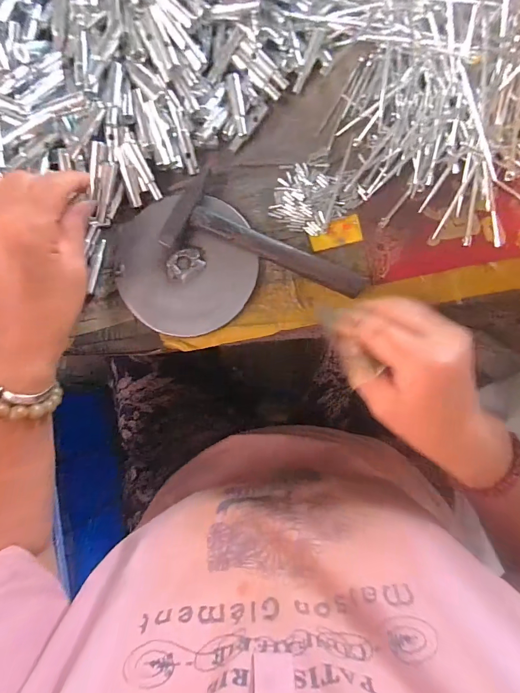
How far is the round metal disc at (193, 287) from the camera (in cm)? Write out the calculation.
Edge pixels: (114, 261), (259, 261)
Real span across the line of sight ≈ 12.9 cm
Span in pixels = 259 - 114 = 145 px
Focal length ≈ 360 px
Depth = focal length * real span / span in pixels = 360 * 12.9 / 145 = 32.0 cm
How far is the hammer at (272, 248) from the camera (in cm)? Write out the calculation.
Edge pixels: (188, 183), (353, 298)
Real span across the line of sight ≈ 17.4 cm
Span in pixels = sqrt((353 - 188)^2 + (298 - 183)^2) = 201 px
Depth = focal length * real span / span in pixels = 360 * 17.4 / 201 = 31.2 cm
